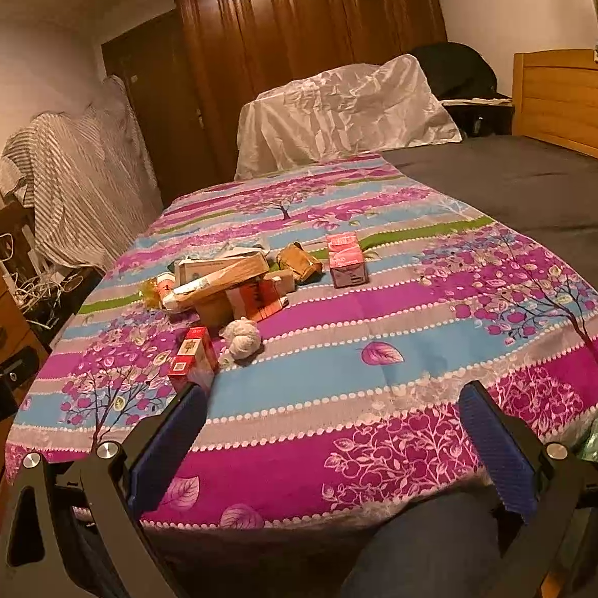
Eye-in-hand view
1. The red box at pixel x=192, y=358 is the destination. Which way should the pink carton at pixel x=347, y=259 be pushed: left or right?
Left.
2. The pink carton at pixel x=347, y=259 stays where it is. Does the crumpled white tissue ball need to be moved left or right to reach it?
Right.
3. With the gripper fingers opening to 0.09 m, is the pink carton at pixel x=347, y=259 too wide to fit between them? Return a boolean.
False
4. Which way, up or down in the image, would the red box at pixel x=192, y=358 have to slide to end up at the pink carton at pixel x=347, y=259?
Up.
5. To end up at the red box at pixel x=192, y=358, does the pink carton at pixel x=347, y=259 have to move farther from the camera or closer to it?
Closer.
